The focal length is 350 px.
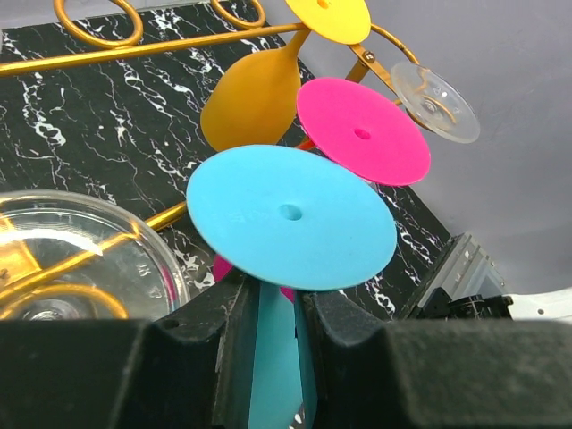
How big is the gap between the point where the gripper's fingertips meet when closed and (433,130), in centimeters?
12.3

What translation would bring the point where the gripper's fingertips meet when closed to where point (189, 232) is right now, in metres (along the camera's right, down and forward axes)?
(-0.122, 0.003, 0.329)

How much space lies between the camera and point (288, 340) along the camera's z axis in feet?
0.450

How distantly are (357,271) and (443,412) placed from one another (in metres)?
0.076

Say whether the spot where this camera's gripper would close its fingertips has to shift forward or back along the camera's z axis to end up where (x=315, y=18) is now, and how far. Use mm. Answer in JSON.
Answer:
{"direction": "forward", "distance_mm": 73}

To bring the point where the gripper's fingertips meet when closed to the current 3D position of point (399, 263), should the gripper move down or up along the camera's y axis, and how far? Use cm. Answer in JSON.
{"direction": "down", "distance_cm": 6.6}

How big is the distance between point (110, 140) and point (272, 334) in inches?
17.76

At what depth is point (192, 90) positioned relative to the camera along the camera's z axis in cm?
59.6

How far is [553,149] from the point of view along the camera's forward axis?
0.586 m

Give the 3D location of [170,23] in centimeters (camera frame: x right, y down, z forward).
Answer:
(-20.3, -35.8, 64.4)

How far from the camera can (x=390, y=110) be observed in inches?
7.68

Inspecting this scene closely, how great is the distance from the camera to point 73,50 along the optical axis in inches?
20.63

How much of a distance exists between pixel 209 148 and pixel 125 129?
0.125m

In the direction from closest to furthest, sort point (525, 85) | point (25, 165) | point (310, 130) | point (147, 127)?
point (310, 130) → point (25, 165) → point (147, 127) → point (525, 85)

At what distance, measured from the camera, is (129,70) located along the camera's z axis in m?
0.554

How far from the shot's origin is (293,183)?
13.3 centimetres

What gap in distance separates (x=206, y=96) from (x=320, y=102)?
0.481m

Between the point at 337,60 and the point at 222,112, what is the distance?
53.9 centimetres

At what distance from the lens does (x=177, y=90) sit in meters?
0.581

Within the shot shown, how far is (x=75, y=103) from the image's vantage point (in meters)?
0.488

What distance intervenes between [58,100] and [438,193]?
716 millimetres

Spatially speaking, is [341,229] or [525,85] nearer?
[341,229]

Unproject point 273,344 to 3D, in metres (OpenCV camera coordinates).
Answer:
(-0.002, 0.048, 0.132)

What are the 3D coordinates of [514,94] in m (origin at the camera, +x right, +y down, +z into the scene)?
(0.397, -0.207, 0.585)

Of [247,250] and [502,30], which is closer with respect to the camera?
[247,250]

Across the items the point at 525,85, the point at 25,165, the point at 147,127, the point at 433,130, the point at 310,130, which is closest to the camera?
the point at 310,130

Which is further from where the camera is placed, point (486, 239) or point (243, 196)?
point (486, 239)
